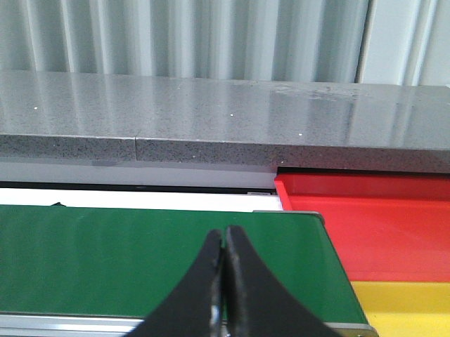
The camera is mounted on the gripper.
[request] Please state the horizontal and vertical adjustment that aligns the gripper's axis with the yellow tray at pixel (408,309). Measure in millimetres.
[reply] You'd move 177 millimetres right and 185 millimetres down.
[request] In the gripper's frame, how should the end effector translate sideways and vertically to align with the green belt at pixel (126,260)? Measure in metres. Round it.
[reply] It's 0.09 metres left and 0.12 metres down in the gripper's frame.
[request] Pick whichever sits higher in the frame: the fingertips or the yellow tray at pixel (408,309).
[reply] In the frame, the fingertips appear higher than the yellow tray at pixel (408,309).
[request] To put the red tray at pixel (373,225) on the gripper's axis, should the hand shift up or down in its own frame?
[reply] To aim directly at the red tray at pixel (373,225), the end effector must shift, in its own frame, down.
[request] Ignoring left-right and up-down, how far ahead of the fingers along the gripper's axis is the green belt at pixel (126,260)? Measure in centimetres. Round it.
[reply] 16 centimetres along the approach axis.
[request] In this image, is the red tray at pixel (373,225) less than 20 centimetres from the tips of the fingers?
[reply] no
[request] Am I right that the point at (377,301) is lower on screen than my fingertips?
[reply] Yes.
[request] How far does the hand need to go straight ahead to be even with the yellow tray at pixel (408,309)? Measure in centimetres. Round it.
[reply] Around 17 centimetres to go.
